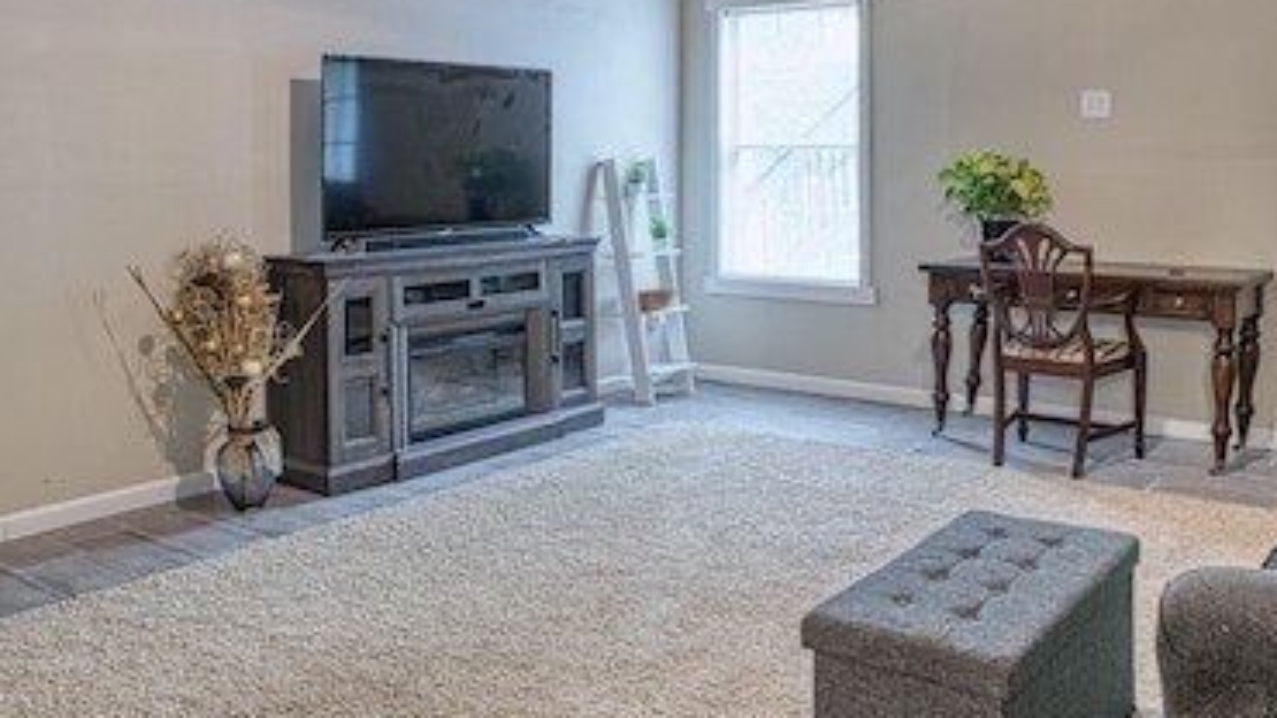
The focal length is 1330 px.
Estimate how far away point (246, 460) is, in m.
4.723
